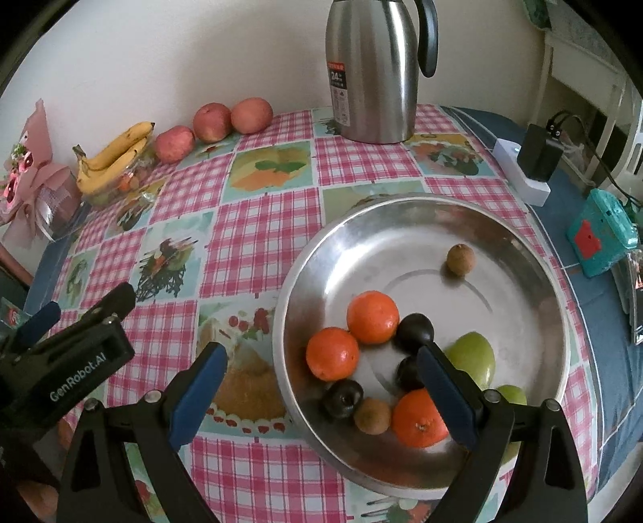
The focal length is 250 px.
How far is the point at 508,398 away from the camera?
0.108m

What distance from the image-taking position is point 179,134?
32.9 cm

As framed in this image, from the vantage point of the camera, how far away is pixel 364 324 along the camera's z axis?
15.3 cm

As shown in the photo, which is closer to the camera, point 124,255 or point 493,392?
point 493,392

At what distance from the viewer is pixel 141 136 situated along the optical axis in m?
0.318

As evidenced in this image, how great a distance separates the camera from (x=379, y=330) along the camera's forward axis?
0.150 meters

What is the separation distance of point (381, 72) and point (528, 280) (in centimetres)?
27.6

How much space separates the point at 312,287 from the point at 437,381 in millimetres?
118

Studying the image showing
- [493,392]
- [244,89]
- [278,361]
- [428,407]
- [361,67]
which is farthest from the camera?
[244,89]

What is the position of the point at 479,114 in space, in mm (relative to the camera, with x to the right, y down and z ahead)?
(332, -340, 349)

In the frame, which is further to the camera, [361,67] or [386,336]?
[361,67]

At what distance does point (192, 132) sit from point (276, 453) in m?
0.496

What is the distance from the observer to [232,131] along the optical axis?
38.8cm

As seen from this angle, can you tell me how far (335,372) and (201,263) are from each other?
17.4 cm

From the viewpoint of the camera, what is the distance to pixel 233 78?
317 millimetres

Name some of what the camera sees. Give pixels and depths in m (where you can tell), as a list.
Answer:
- teal box [601,233]
- steel bowl [518,257]: 0.165 m
- black adapter [530,161]

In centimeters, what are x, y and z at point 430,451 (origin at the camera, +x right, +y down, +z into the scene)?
(7.5, 11.9, 12.3)

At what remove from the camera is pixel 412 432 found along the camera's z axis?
4.48 inches
